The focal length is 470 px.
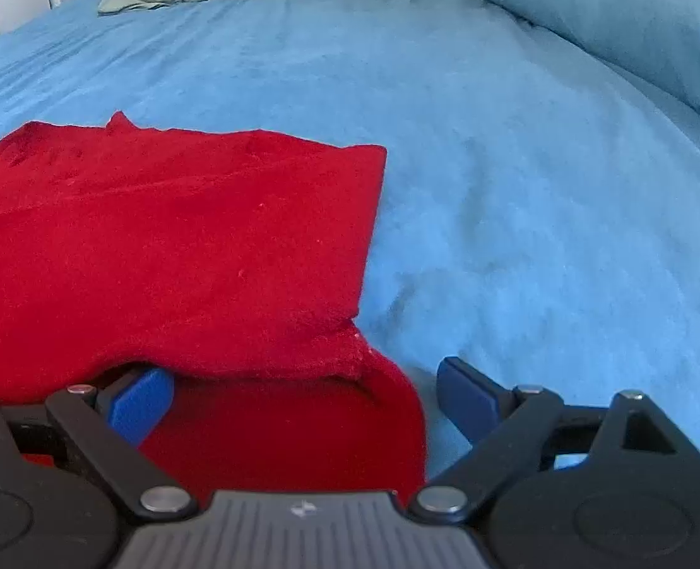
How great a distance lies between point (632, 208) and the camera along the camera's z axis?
19.4cm

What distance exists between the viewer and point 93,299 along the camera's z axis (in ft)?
0.439

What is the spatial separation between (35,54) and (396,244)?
0.758m

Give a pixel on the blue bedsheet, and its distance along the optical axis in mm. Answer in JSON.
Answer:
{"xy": [517, 167], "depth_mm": 226}

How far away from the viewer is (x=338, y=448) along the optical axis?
0.382 ft

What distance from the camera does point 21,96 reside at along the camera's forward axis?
0.395 m

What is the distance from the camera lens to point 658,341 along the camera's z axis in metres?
0.138

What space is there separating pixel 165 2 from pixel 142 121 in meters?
0.792

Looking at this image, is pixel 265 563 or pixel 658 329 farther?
pixel 658 329

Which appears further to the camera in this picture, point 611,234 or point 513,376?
point 611,234

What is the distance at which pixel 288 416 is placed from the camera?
0.122m

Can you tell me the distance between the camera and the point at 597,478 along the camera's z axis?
6.1cm

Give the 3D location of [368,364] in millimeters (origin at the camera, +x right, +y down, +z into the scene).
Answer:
(5, 21, 126)

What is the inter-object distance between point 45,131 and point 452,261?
293 mm

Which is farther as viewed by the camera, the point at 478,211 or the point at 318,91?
the point at 318,91

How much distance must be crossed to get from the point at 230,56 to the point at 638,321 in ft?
1.403

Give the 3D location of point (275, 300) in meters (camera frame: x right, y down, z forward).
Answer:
(-0.021, 0.005, 0.133)

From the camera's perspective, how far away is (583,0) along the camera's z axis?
407 millimetres
